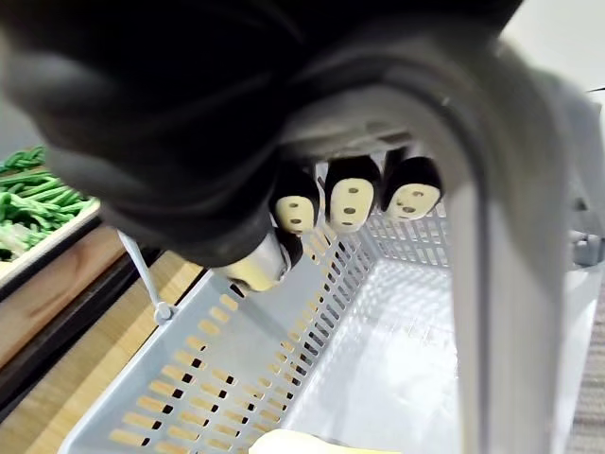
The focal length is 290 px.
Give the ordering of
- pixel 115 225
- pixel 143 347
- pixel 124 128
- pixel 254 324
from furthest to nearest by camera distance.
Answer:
pixel 254 324
pixel 143 347
pixel 115 225
pixel 124 128

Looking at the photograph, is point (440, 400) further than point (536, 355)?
Yes

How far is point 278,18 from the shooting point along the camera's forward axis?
1.83 inches

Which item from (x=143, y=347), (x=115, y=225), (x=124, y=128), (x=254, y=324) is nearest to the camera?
(x=124, y=128)

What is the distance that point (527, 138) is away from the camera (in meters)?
0.05

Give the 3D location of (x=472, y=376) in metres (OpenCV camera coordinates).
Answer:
(0.047, 0.037, 0.077)

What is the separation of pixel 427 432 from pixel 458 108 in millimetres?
312

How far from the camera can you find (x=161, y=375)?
0.19 metres

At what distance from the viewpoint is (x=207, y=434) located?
23.2cm

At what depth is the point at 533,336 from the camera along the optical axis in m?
0.06

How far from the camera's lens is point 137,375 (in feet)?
0.58

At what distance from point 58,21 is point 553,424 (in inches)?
5.10

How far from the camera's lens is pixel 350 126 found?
0.203 ft

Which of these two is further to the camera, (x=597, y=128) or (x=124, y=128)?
(x=597, y=128)

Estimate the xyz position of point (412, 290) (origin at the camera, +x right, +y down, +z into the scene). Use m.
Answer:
(0.141, 0.063, 0.345)

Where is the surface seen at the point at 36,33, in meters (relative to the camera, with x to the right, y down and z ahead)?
(-0.035, -0.028, 0.037)

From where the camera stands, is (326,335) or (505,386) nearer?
(505,386)

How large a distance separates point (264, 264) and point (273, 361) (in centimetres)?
21.5

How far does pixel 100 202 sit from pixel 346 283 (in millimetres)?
308

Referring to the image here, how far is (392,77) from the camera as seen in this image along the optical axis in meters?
0.05

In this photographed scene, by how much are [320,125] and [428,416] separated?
312mm

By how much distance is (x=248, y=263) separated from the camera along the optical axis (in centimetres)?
8.8

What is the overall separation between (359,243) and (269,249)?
0.28m
